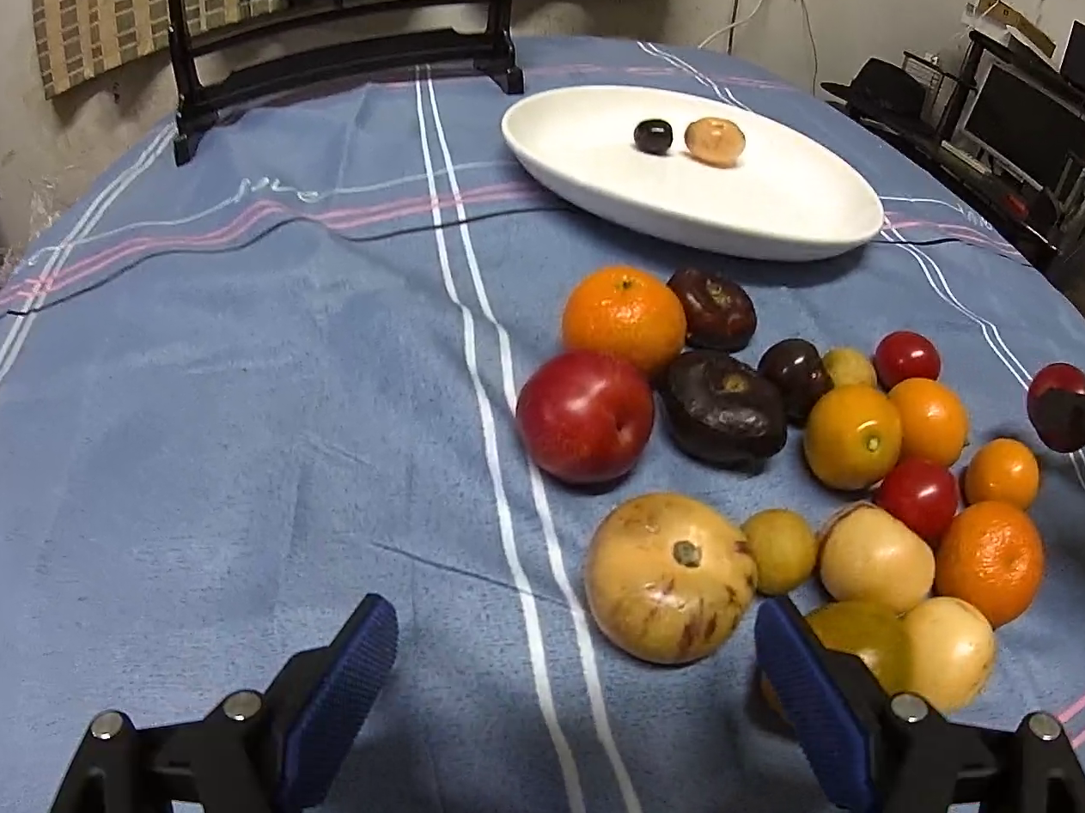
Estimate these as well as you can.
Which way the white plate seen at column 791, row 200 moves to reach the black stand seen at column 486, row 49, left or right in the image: left.
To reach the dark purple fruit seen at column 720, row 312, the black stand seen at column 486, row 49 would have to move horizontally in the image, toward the right.
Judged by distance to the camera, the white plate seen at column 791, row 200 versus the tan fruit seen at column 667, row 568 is farther.
